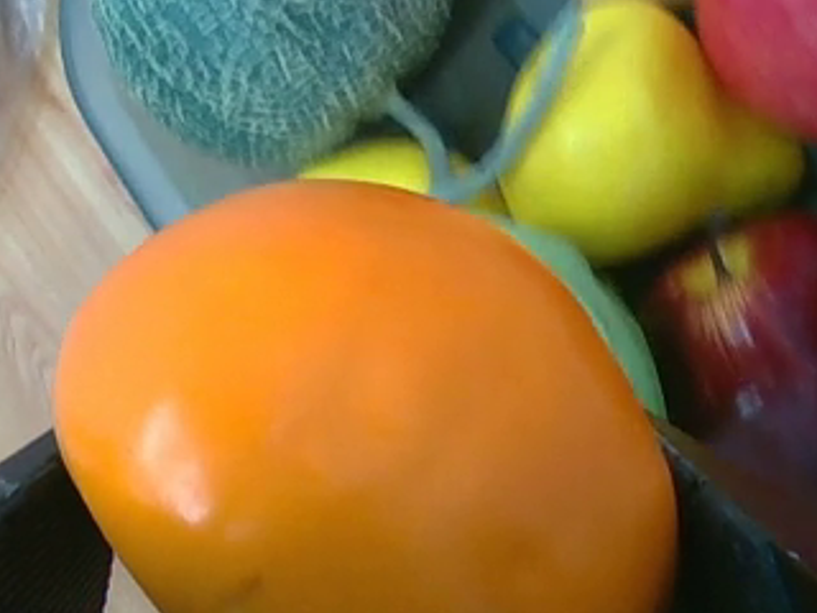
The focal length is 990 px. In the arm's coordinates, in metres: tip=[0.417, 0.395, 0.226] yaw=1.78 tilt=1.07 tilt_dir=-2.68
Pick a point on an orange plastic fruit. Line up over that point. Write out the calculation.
Orange plastic fruit: at (363, 448)
Spot straight below the gripper: (369, 427)
Error right in the image ~ 0.025 m
Error up in the image ~ -0.003 m
Image right, in the arm's axes = (cos(yaw), sin(yaw)) = (cos(1.78), sin(1.78)) = (-0.208, 0.978)
Image up, in the arm's axes = (-sin(yaw), cos(yaw)) = (-0.978, -0.208)
Move = error right * image right + error up * image up = 0.025 * (-0.208, 0.978) + (-0.003) * (-0.978, -0.208) = (-0.002, 0.025) m
Goal = tip + move = (0.417, 0.395) + (-0.002, 0.025) = (0.415, 0.420) m
Distance to move = sqrt((-0.002)**2 + 0.025**2) = 0.025 m
Lined up already (within 0.02 m)? 0.025 >= 0.02, so no
